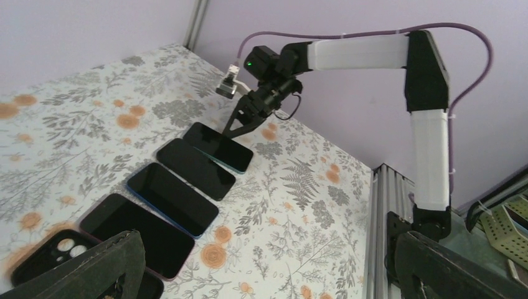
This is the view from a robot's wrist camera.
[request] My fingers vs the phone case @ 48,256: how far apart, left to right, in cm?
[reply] left: 26.0
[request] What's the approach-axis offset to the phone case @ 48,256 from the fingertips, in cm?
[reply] 15.7
